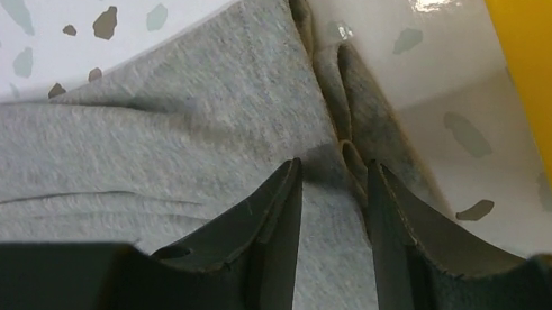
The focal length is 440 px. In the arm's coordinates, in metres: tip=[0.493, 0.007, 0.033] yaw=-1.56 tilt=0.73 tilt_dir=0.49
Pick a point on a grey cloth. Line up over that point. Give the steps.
Grey cloth: pixel (137, 156)
Going straight down, the gripper lands at: (344, 161)
Offset right in the image ≈ -0.096 m
Offset up in the image ≈ -0.009 m
Image right, in the arm's axes = (cos(yaw), sin(yaw)) = (cos(-1.56), sin(-1.56)) = (0.011, -1.000)
Image up, in the arm's axes = (-sin(yaw), cos(yaw)) = (1.000, 0.011)
Move = offset right × image right + offset up × image up = -0.096 × (0.011, -1.000) + (-0.009) × (1.000, 0.011) = (-0.010, 0.096) m
New position = tip + move = (0.493, 0.007) + (-0.010, 0.096) = (0.483, 0.103) m
Distance to move = √((-0.010)² + 0.096²) = 0.097 m
Already lined up (within 0.02 m)? 0.097 ≥ 0.02, so no
